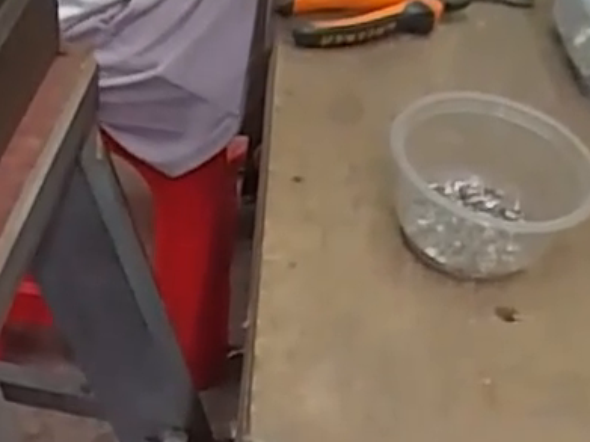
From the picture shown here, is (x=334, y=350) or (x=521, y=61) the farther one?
(x=521, y=61)

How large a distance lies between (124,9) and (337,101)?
1.107ft

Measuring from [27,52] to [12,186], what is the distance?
0.544 ft

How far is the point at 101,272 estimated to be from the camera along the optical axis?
868 millimetres

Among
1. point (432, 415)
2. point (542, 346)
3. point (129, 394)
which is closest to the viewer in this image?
point (432, 415)

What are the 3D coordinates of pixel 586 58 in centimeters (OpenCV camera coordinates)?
(21.1, -11.8, 69.4)

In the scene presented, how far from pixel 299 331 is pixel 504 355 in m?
0.11

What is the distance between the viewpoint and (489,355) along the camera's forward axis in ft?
1.65

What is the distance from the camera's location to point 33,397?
3.511 ft

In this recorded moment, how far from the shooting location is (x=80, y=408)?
1074 mm

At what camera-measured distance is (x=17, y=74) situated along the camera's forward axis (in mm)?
723

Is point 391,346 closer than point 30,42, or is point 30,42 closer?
point 391,346

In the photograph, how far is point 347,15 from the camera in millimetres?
697

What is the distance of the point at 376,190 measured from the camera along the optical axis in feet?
1.89

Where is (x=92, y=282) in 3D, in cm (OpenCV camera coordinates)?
(-19.3, 5.9, 88.6)

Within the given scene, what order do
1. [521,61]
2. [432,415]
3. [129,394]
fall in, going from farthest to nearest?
[129,394], [521,61], [432,415]

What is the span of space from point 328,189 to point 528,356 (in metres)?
0.16

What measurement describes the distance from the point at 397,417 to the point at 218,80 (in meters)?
0.55

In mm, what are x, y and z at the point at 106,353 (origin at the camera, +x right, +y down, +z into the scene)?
(-200, 140, 980)

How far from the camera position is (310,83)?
65.7 centimetres

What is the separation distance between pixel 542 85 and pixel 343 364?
0.32 meters

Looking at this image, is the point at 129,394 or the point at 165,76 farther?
the point at 129,394

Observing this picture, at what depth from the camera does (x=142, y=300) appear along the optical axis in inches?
35.03
